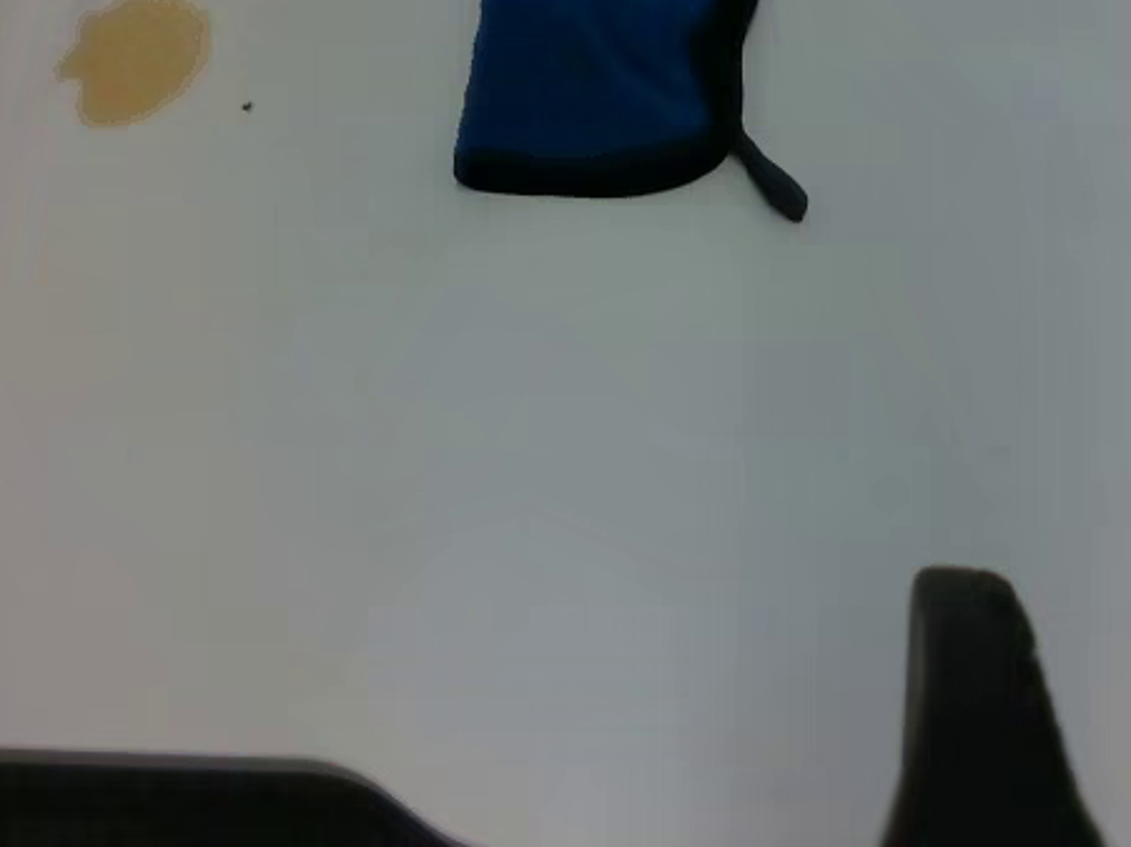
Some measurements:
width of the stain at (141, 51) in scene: 5.5 cm
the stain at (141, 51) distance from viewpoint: 60.2 cm
